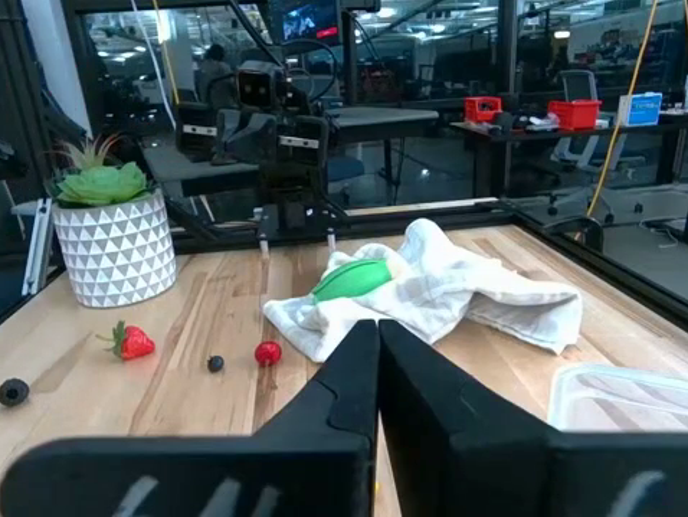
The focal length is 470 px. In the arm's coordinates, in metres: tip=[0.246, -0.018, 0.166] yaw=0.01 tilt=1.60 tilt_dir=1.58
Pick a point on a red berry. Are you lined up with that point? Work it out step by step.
Red berry: pixel (268, 352)
Going straight down, the gripper lands: below the picture
Gap right in the picture ≈ -0.081 m
Gap up in the picture ≈ 0.284 m
Picture right, in the arm's axes = (cos(yaw), sin(yaw)) = (cos(0.01), sin(0.01)) = (1.000, 0.010)
Picture up, in the arm's axes = (-sin(yaw), cos(yaw)) = (-0.010, 1.000)
Move = gap right · picture right + gap up · picture up = -0.081 · (1.000, 0.010) + 0.284 · (-0.010, 1.000) = (-0.084, 0.283) m
Goal = tip + move = (0.246, -0.018) + (-0.084, 0.283) = (0.162, 0.265) m
Distance to move = √((-0.084)² + 0.283²) = 0.295 m
Lined up (within 0.02 m)? 0.295 ≥ 0.02, so no
